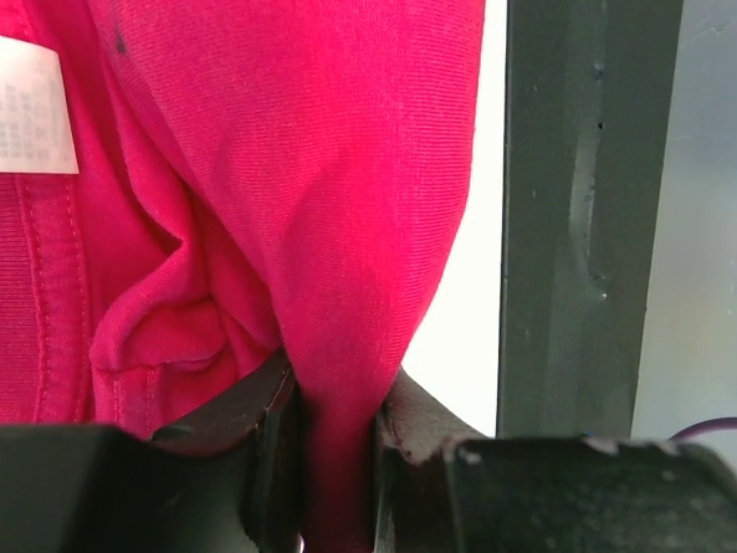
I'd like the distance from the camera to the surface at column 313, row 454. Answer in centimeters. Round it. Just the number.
10
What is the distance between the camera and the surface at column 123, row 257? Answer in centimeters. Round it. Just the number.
11
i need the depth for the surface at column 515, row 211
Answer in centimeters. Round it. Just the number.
21
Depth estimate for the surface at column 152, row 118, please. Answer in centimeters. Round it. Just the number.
11
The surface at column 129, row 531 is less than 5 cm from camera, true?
Yes
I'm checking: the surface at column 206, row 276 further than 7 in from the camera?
No
